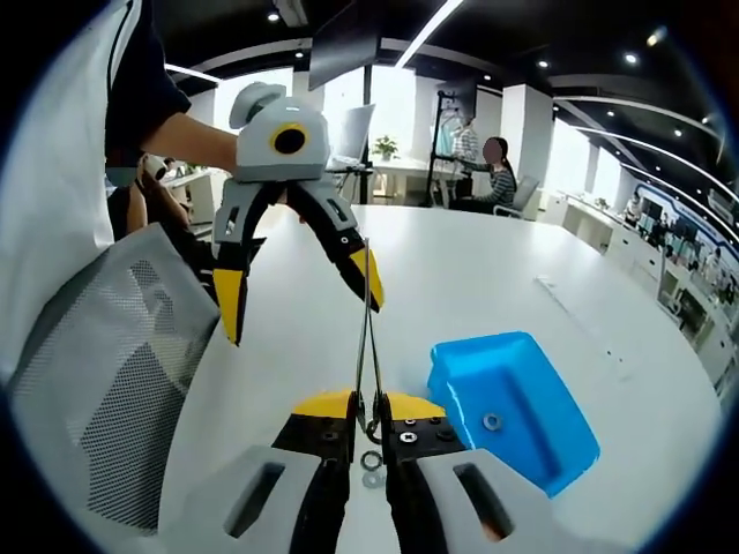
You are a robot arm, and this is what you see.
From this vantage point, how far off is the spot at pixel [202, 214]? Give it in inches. The distance between the lens and the spot at pixel [202, 214] is 105.9in.
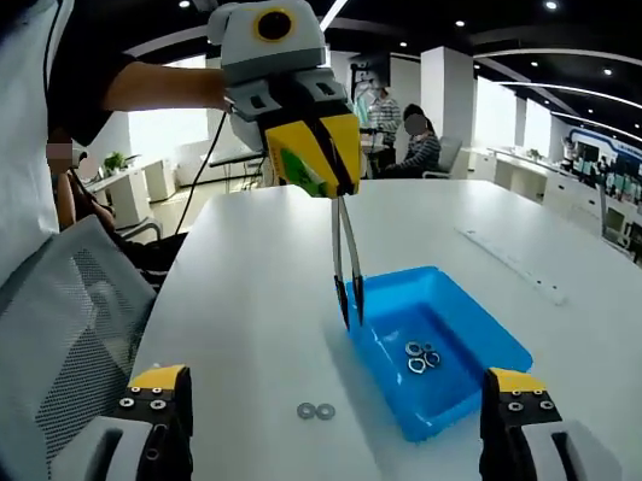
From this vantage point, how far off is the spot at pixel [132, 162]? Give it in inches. The distance between the lens and the spot at pixel [132, 162] is 127.2in.
